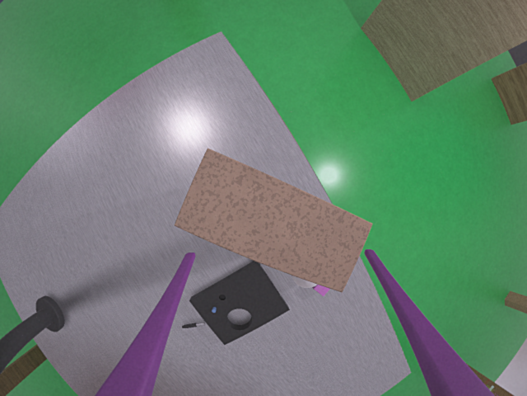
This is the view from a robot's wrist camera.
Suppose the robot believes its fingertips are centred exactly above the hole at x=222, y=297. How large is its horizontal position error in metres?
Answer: about 0.152 m
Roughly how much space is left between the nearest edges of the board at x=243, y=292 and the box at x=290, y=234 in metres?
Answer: about 0.049 m
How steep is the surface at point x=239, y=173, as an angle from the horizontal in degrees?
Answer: about 0 degrees
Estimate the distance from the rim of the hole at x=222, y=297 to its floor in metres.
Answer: about 0.007 m
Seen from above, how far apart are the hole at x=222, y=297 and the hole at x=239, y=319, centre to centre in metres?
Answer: about 0.054 m
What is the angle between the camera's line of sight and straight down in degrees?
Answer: about 5 degrees
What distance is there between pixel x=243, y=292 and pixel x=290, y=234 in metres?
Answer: about 0.263 m
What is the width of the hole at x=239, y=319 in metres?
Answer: about 0.046 m
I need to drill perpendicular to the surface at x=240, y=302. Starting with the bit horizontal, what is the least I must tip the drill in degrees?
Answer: about 90 degrees
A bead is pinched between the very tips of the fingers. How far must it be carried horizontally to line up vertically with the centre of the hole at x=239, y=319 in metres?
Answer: about 0.189 m
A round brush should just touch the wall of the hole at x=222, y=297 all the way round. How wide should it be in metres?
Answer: about 0.012 m
